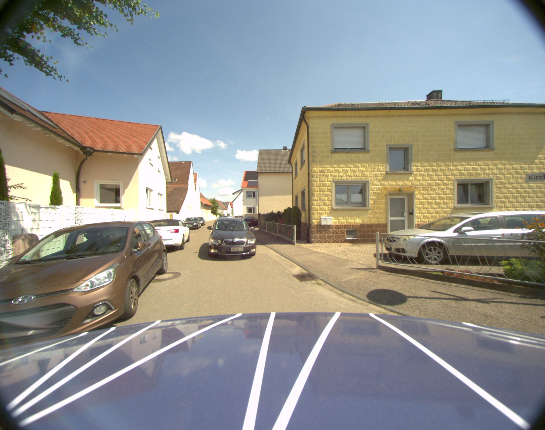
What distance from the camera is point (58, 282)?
2.46 metres

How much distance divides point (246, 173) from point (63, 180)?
1189 inches

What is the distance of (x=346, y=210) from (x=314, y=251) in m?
2.77

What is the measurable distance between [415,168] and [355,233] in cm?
436

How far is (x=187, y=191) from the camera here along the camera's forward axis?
27.1 metres

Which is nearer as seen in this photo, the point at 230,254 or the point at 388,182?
the point at 230,254

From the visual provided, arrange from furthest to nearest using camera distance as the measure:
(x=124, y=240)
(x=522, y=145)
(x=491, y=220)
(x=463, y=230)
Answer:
(x=522, y=145), (x=463, y=230), (x=491, y=220), (x=124, y=240)

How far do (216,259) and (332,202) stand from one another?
6.11 m

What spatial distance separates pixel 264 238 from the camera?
13480mm

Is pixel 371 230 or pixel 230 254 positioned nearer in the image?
pixel 230 254

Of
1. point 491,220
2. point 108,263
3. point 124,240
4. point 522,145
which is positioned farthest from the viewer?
point 522,145

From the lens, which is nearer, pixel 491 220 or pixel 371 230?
pixel 491 220

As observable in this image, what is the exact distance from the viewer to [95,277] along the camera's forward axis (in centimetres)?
261

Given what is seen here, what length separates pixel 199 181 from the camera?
4255cm

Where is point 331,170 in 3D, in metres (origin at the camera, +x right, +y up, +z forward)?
(2.90, 2.34, 9.53)

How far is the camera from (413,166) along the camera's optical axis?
9.54m

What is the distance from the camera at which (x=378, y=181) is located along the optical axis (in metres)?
9.56

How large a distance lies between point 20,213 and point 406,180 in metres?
13.7

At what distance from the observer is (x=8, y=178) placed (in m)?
6.76

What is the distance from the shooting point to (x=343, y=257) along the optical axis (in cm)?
731

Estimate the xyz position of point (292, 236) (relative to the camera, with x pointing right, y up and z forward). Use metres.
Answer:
(1.09, -1.12, 11.12)

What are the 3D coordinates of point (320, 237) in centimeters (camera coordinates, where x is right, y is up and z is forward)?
(235, -103, 961)

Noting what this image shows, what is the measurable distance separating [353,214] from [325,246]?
214 centimetres
